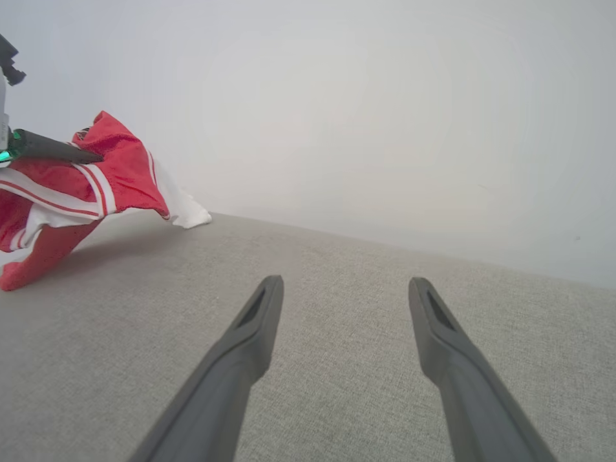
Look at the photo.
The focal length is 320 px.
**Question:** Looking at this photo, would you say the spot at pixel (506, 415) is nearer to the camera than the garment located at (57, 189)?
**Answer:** Yes.

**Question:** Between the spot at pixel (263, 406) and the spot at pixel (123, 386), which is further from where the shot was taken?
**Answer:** spot at pixel (123, 386)

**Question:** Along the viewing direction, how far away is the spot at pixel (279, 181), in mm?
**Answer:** 690

